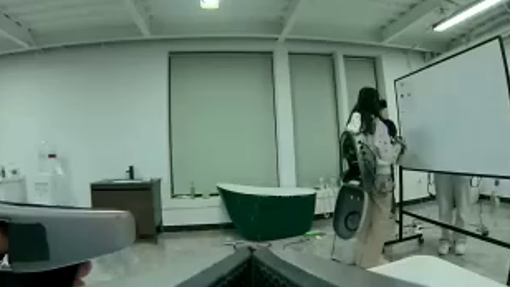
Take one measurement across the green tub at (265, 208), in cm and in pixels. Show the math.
Actual size ~ 133.6 cm
Opposite edges: (227, 211), (313, 216)
Apparent size = sqrt((313 - 227)**2 + (216 - 211)**2) = 86 px
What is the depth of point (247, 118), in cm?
452.5
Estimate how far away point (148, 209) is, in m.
3.722
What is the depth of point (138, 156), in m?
4.164
